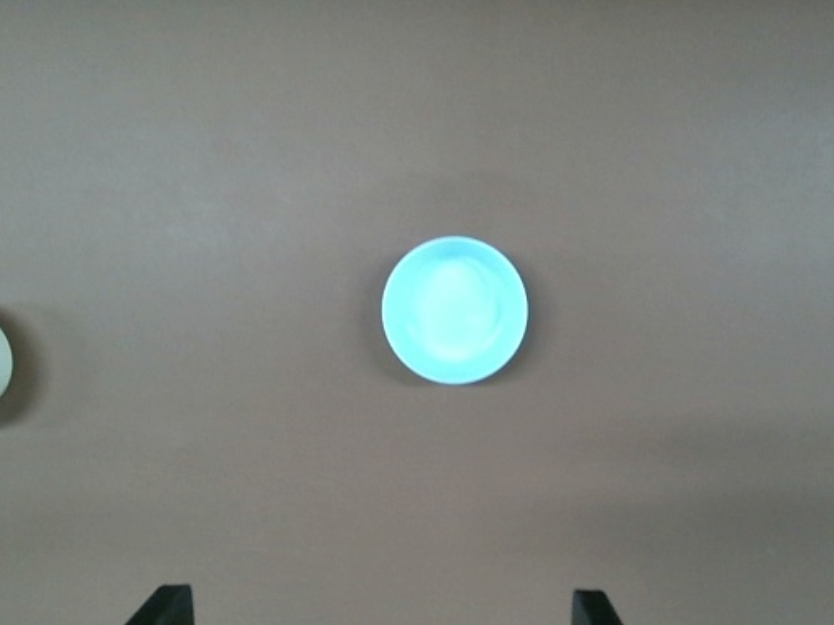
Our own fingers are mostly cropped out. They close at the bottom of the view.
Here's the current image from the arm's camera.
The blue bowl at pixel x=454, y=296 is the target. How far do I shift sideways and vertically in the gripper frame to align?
right: 3.5 centimetres; up: 7.7 centimetres
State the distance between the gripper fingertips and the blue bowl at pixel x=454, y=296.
42.3 centimetres
